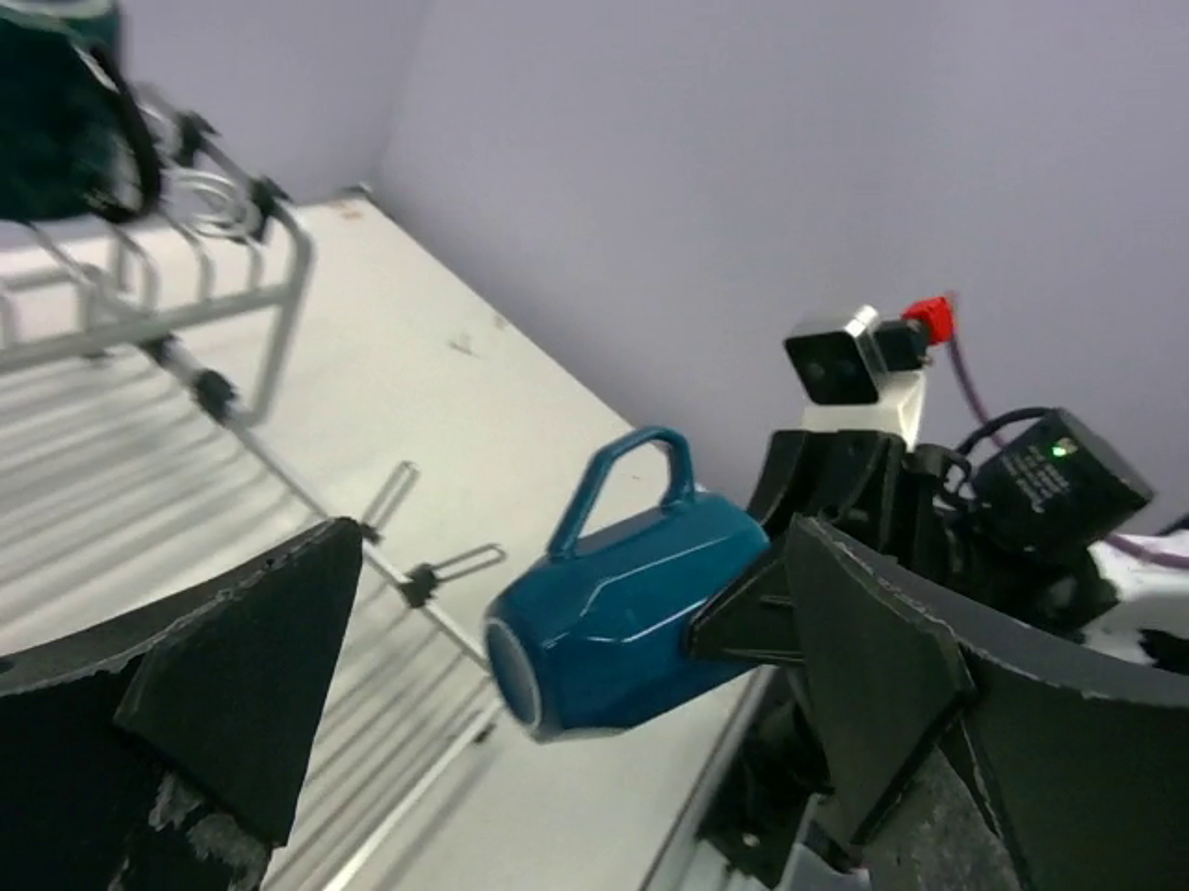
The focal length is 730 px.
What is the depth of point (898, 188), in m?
0.667
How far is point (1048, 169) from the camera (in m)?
0.606
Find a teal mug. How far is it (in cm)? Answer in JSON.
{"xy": [71, 119], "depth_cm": 29.0}
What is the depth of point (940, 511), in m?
0.337
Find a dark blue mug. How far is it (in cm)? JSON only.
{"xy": [584, 632], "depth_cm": 26.8}
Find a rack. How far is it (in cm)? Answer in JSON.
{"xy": [114, 305], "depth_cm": 50.4}
